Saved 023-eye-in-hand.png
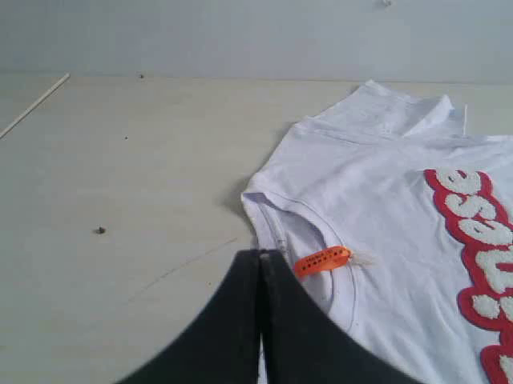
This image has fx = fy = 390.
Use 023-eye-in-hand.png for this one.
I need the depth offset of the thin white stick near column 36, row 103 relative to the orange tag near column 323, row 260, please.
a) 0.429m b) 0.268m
b
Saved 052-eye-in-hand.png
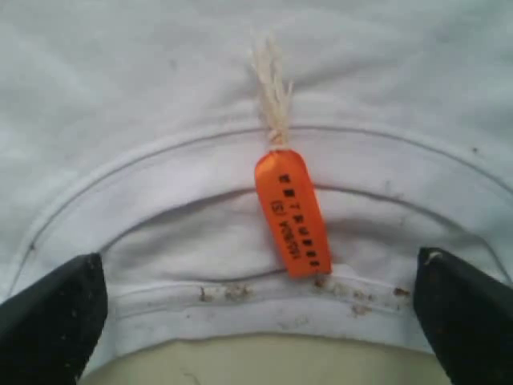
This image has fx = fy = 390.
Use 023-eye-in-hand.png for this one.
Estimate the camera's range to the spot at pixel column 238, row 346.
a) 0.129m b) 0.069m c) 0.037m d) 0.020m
b
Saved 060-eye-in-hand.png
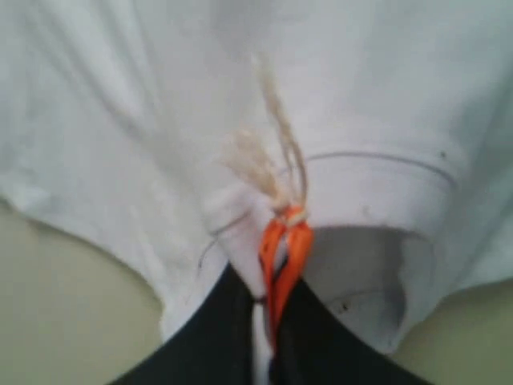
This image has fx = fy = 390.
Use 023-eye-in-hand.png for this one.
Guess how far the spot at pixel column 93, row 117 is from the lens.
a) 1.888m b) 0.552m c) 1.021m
b
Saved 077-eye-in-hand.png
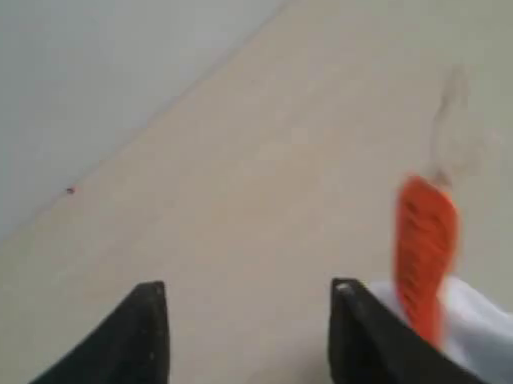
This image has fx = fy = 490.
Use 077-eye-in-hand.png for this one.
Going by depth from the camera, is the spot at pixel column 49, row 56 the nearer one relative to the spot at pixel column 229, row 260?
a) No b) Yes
a
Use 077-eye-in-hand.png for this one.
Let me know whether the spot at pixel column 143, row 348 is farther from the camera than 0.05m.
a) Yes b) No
a
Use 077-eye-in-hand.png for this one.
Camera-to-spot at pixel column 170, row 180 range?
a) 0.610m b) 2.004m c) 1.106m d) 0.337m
d
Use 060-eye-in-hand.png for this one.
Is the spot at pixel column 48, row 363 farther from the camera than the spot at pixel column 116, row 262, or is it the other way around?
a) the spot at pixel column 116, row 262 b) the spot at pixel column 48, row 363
b
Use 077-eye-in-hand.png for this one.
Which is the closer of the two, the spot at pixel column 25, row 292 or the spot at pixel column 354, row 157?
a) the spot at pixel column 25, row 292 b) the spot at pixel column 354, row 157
b
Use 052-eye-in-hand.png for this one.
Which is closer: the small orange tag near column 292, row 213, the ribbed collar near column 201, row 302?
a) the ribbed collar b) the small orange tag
b
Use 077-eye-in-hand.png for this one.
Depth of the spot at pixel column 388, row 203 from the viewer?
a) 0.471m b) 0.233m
b
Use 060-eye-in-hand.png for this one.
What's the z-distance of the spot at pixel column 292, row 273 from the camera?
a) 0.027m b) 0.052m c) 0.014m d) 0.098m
d
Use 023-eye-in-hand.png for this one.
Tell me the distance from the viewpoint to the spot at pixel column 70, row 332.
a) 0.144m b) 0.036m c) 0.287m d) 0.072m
c
